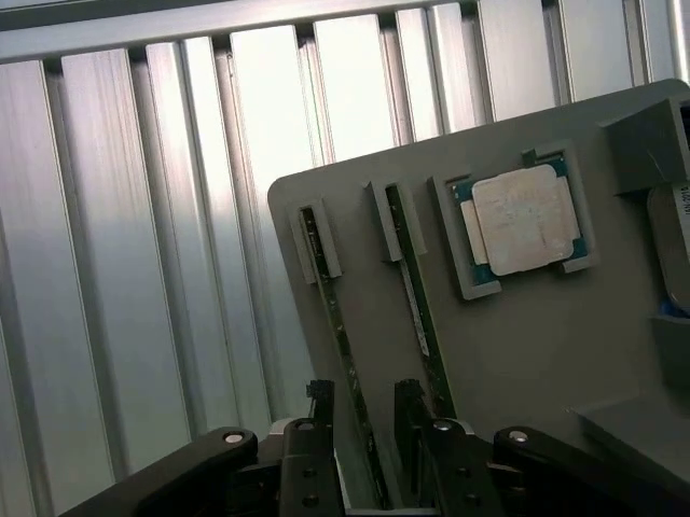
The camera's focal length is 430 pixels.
Edge to edge, the square silver CPU chip at (521, 221) spans 5 cm.
The camera sees the square silver CPU chip at (521, 221) at a depth of 19 cm.
The depth of the white label at (681, 191) is 17 cm.
